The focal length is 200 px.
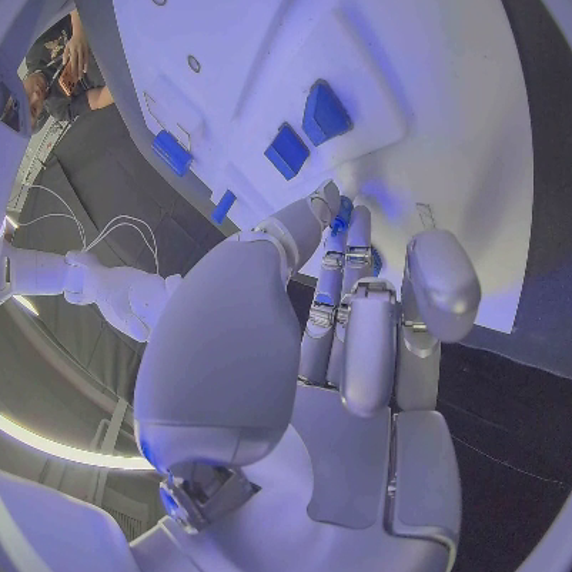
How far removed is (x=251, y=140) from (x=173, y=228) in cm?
122.3

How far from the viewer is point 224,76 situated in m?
0.090

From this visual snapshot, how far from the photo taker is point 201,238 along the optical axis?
118.7cm

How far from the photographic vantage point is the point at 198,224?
1.175 metres

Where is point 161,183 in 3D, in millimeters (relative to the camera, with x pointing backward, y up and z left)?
(-1055, 529, 819)

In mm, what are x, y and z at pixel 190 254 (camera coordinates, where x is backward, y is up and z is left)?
(-1165, 158, 619)

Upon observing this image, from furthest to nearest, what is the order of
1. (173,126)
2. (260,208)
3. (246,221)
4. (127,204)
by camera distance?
(127,204) → (246,221) → (260,208) → (173,126)

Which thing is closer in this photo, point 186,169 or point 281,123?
point 281,123

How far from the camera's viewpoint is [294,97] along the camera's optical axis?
0.267 feet

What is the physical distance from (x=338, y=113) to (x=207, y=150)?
19.1 centimetres

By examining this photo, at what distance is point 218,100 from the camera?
0.368ft

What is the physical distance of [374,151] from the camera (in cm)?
8.4

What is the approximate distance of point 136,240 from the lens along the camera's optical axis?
3.303 ft

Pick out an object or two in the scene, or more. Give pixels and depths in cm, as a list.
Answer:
- board (414, 87): 4.7 cm

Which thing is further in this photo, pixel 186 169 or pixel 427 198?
pixel 186 169

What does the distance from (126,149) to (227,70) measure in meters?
1.435

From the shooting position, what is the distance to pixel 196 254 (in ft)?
3.838

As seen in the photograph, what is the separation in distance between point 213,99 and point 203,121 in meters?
0.052
